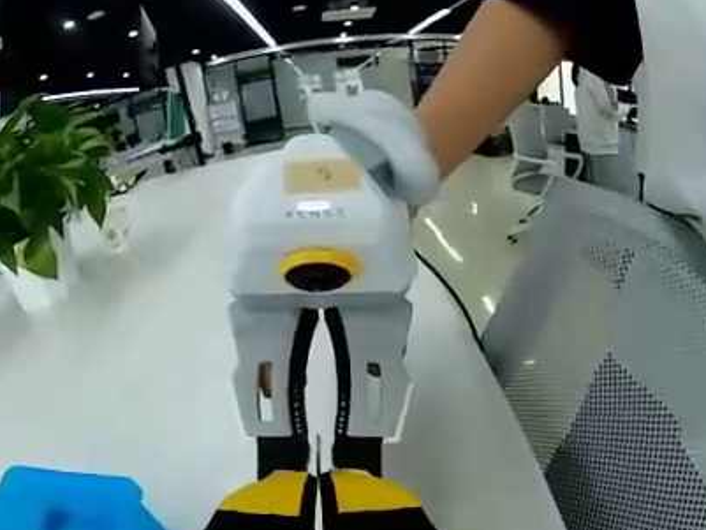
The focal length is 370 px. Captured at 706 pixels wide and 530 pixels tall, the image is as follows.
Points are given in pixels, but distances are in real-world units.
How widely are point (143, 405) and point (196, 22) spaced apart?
16.969 ft

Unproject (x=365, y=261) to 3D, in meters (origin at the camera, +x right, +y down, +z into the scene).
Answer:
(0.004, -0.001, 0.125)

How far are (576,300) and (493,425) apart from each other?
0.11 metres

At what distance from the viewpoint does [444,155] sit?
9.41 inches

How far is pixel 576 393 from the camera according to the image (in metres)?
0.23

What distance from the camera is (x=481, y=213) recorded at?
118.28 inches

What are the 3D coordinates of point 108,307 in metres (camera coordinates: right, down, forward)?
(-0.346, 0.053, 0.443)

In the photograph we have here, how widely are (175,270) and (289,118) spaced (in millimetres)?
5314

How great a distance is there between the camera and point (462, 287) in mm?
1989

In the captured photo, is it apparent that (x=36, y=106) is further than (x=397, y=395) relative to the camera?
Yes

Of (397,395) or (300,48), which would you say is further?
(300,48)

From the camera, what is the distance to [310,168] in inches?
4.79

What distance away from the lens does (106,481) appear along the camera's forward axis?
14.7 centimetres

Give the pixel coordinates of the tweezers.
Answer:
(317, 451)

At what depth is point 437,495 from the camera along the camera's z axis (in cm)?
18.9

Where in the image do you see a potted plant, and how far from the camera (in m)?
(18, 205), 0.311 m

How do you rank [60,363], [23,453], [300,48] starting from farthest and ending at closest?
1. [300,48]
2. [60,363]
3. [23,453]

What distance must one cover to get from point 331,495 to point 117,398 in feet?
0.95

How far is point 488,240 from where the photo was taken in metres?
2.52
